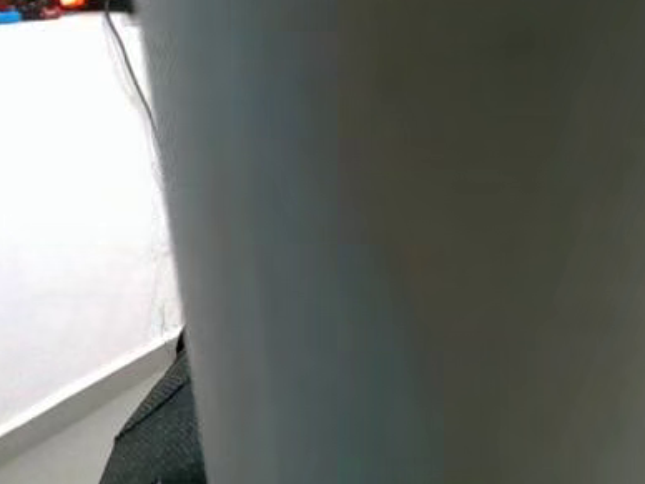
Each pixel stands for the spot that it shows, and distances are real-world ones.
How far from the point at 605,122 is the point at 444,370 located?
0.072 ft

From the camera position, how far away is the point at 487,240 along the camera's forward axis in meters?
0.05

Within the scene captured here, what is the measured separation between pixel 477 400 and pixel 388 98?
2.5 centimetres

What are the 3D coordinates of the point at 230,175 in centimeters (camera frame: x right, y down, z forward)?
(-0.7, -0.5, 5.3)

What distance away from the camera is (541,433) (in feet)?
0.18

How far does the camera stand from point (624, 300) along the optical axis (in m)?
0.05

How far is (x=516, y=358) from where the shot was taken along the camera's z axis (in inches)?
2.09

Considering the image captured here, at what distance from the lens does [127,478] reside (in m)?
0.07

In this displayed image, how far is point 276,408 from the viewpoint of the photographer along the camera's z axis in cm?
5.8

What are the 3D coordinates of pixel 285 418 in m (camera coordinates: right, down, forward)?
(-0.003, 0.015, 0.058)

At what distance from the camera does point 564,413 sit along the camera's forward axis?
5.4cm

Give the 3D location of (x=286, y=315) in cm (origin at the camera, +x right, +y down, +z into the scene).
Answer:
(-0.3, 0.6, 5.4)

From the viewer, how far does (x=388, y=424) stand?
5.6 cm

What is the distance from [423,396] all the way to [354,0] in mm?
30

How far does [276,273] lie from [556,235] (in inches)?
0.83

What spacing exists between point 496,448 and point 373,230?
0.069 ft

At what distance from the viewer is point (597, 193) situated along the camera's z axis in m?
0.05
